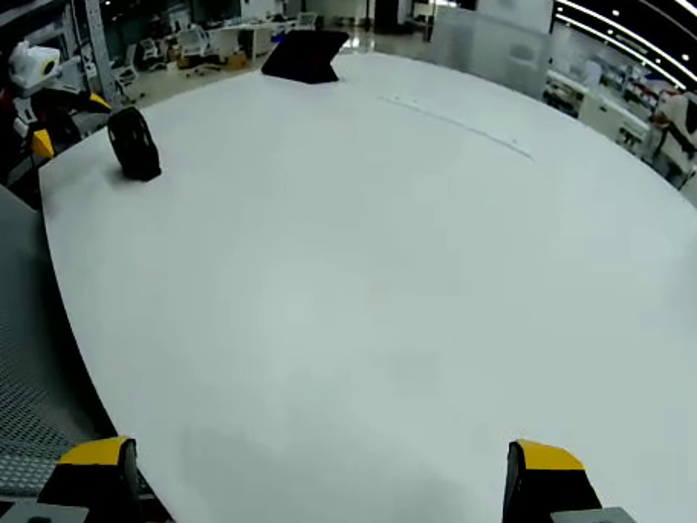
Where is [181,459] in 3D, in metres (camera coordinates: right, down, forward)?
(-0.091, 0.109, 0.137)

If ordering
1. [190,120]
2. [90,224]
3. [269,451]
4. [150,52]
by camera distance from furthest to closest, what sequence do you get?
[150,52] > [190,120] > [90,224] > [269,451]

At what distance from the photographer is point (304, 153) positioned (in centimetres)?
36.4

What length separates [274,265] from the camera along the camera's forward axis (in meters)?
0.241

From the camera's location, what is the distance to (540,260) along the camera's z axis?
0.876 feet

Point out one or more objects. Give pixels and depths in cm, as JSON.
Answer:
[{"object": "tape measure", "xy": [133, 141], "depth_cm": 31.3}]

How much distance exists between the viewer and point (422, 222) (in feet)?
0.942

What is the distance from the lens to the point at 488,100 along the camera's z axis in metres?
0.616

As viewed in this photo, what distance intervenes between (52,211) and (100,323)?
0.257 metres

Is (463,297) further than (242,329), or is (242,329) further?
(463,297)

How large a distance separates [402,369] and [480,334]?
0.064 m

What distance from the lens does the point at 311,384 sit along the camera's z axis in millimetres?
179

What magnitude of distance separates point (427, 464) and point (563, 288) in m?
0.199

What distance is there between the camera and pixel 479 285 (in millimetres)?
240

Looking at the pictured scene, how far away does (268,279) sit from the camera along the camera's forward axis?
0.760ft

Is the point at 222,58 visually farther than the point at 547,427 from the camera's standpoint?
Yes

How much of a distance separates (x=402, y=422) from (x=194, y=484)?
0.122m

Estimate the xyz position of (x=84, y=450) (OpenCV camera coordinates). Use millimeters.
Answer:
(-87, 62, 67)
